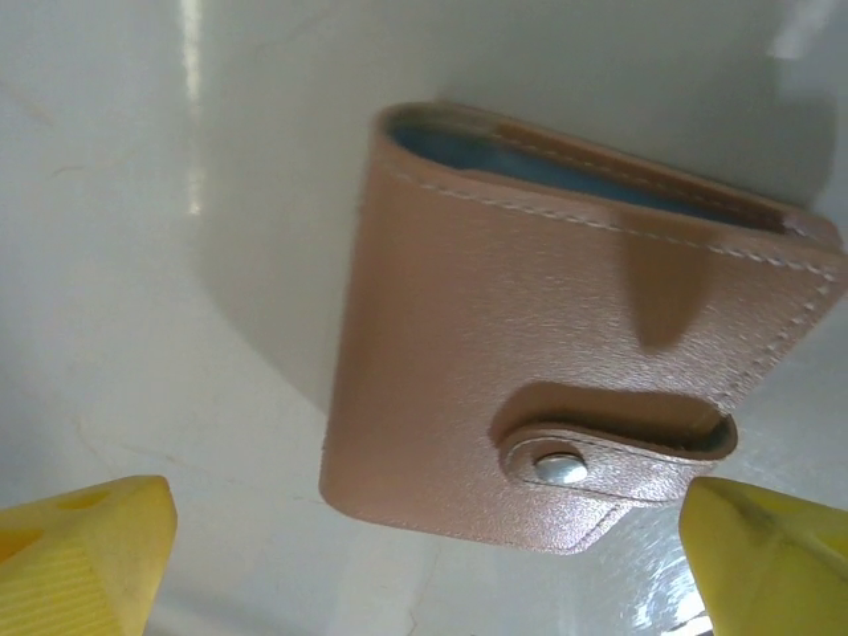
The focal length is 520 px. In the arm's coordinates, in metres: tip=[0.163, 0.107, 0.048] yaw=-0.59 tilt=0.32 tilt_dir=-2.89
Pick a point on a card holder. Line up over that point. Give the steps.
Card holder: at (570, 305)
Spot straight below the gripper: (445, 436)
Error right in the image ~ 0.018 m
Error up in the image ~ 0.036 m
Image right, in the arm's axes = (cos(yaw), sin(yaw)) = (cos(-0.59), sin(-0.59)) = (0.831, -0.556)
Image up, in the arm's axes = (-sin(yaw), cos(yaw)) = (0.556, 0.831)
Move = error right * image right + error up * image up = 0.018 * (0.831, -0.556) + 0.036 * (0.556, 0.831) = (0.035, 0.020) m
New position = tip + move = (0.163, 0.107) + (0.035, 0.020) = (0.198, 0.127) m
Distance to move = sqrt(0.035**2 + 0.020**2) = 0.040 m
Already lined up (within 0.02 m)? 0.040 >= 0.02, so no
